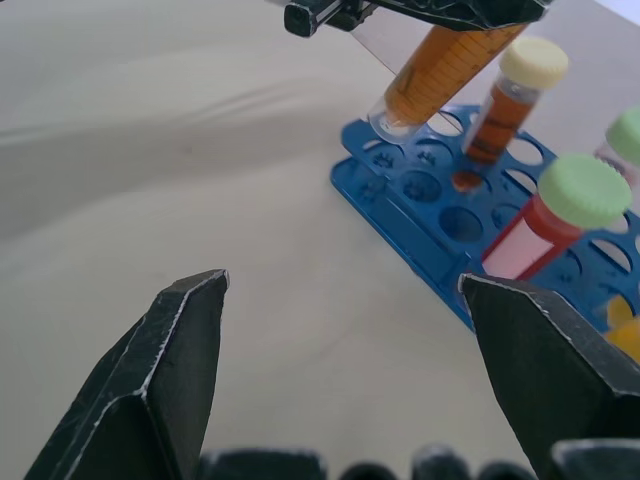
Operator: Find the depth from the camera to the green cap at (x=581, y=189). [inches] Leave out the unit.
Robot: 6.5
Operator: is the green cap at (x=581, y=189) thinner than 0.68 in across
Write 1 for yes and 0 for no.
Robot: 0
